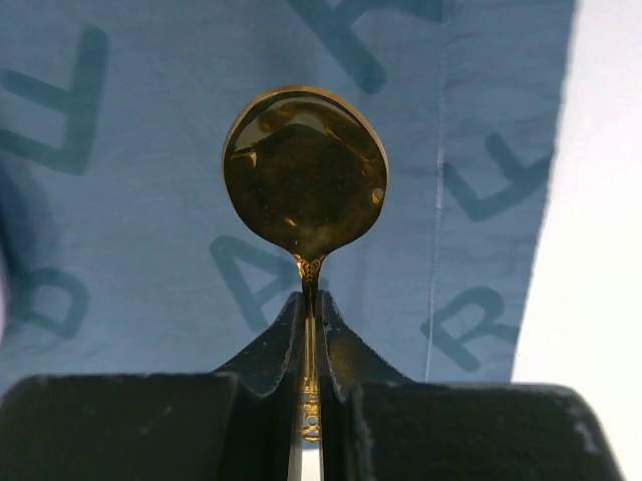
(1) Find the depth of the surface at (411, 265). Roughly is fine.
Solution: ~20 cm
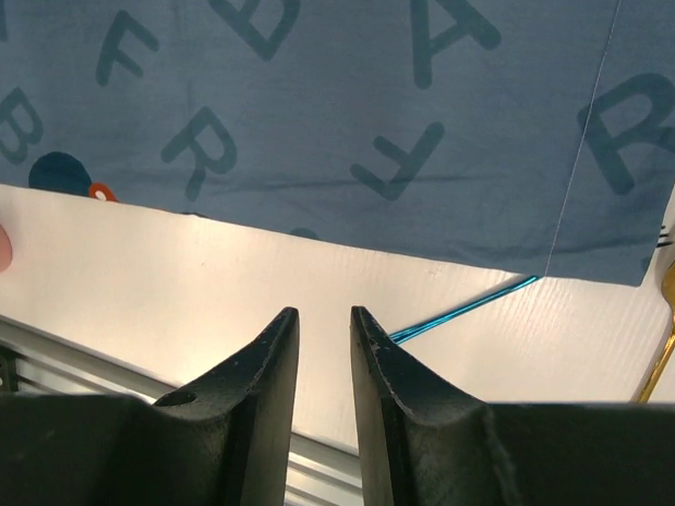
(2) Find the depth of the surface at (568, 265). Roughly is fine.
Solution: ~26 cm
